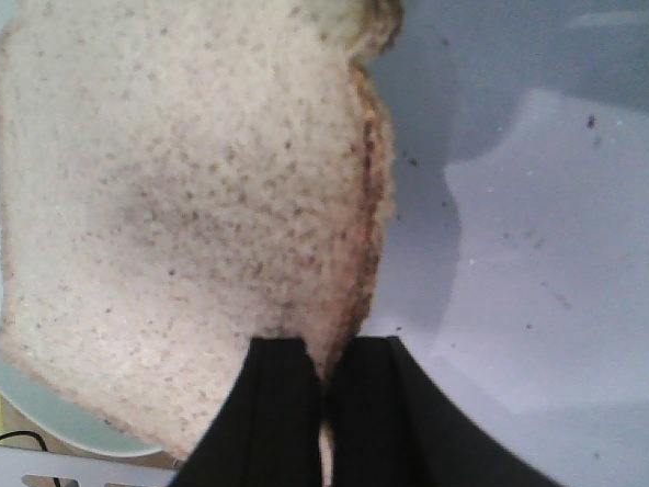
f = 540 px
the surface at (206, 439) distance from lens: 8.3 centimetres
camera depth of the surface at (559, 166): 11.7 centimetres
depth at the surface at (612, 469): 13.0 centimetres
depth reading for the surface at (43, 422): 20.8 centimetres
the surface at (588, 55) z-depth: 10.9 centimetres
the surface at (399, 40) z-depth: 12.6 centimetres
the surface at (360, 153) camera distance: 10.5 centimetres
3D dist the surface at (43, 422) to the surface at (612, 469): 19.3 centimetres
